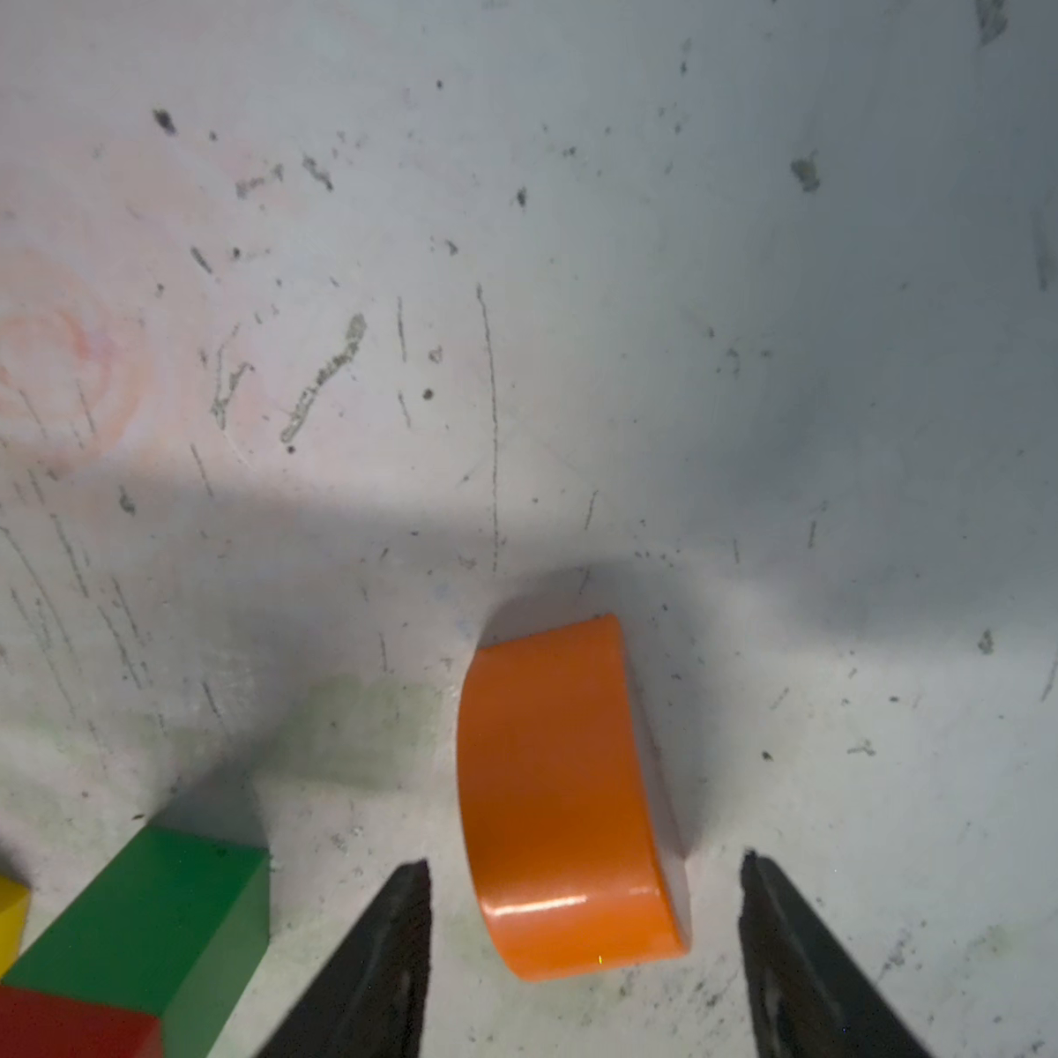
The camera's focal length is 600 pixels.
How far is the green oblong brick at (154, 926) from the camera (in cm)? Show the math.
True size ≈ 4.2 cm
Edge pixels: (81, 893), (253, 971)
Size in pixels = √((253 − 81)² + (971 − 893)²) = 189 px
Distance from the camera = focal length × true size / size in pixels = 600 × 4.2 / 189 = 13.3 cm
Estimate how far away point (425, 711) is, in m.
0.136
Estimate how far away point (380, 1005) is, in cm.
7.3
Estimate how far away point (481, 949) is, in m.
0.155
